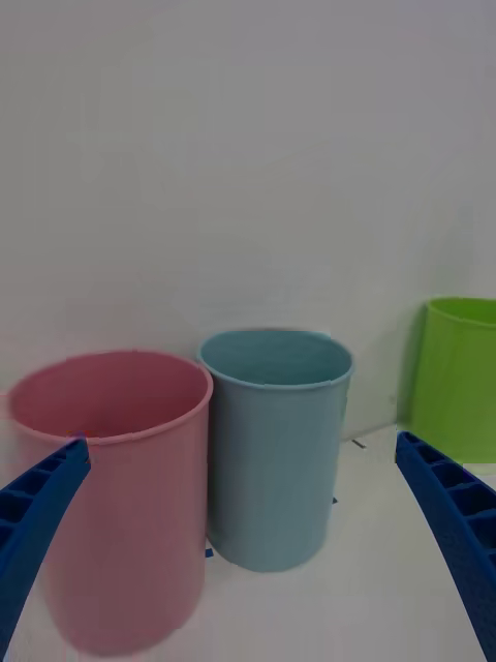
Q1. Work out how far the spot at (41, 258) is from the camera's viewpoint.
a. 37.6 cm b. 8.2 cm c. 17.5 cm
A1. a. 37.6 cm

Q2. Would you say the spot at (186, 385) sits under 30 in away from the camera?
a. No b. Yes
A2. b. Yes

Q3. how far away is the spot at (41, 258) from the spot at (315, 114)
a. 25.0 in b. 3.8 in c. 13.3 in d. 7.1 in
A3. c. 13.3 in

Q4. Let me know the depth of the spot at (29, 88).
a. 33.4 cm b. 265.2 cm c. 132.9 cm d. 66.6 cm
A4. a. 33.4 cm

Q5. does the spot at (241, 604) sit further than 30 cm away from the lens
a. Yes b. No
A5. a. Yes

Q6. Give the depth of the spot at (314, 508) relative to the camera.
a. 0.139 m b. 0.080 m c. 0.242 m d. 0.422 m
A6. d. 0.422 m

